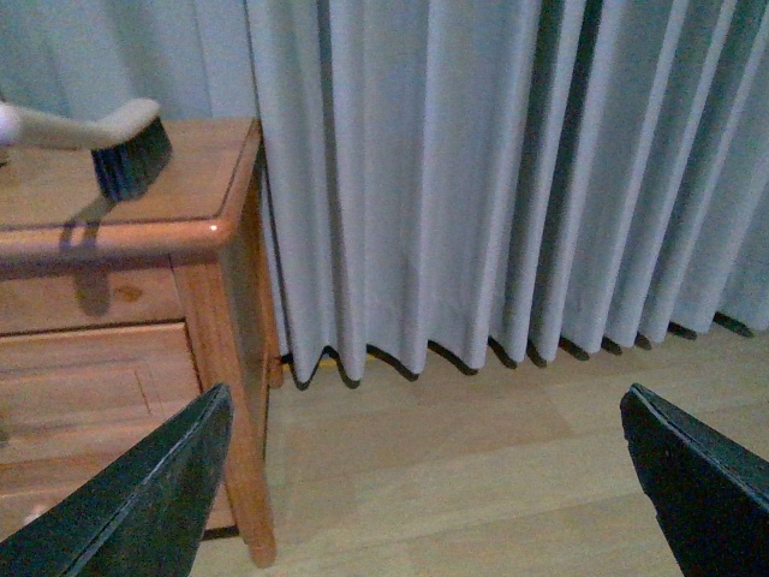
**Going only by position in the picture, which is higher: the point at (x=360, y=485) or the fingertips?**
the fingertips

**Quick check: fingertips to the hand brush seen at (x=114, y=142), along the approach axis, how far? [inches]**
approx. 13.5 in

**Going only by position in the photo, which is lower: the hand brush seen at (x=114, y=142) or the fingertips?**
the fingertips

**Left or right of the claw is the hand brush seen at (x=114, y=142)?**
left

